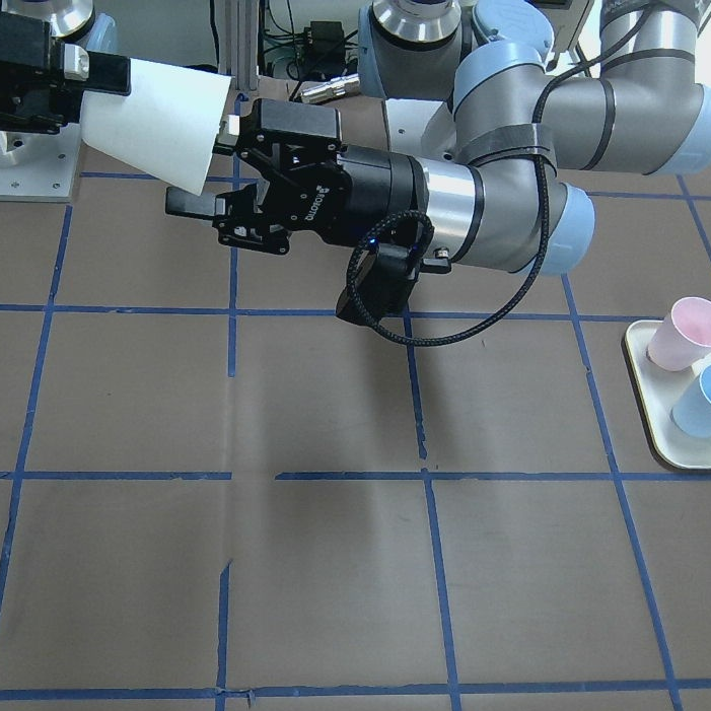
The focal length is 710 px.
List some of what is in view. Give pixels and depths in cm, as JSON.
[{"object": "white plastic cup", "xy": [167, 124], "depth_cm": 43.9}, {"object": "pink plastic cup", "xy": [694, 328], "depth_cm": 93.9}, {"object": "silver metal cylinder", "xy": [337, 87], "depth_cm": 117.7}, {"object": "aluminium frame post", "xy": [237, 18], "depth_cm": 108.5}]
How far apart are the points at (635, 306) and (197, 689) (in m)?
0.772
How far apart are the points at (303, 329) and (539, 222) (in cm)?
46.0
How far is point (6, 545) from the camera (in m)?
0.798
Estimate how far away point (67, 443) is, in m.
0.866
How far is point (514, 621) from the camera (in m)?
0.783
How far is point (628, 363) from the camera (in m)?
0.952
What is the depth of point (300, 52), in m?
2.237
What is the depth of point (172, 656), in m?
0.746
